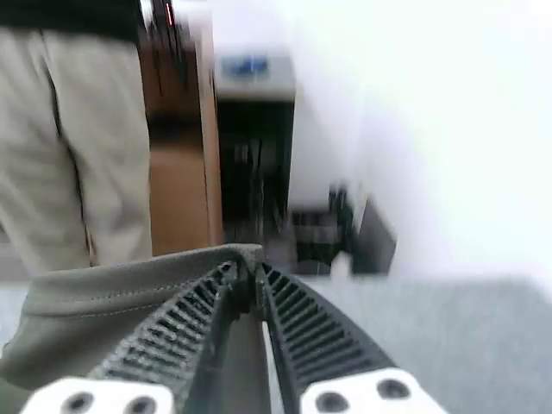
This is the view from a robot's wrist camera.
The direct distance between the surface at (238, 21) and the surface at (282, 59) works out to 7.3 inches.
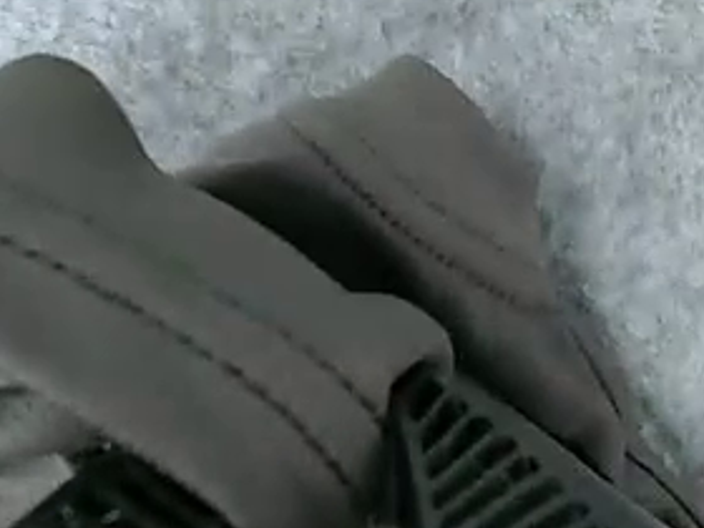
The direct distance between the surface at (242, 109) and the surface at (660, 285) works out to 3.4 inches.
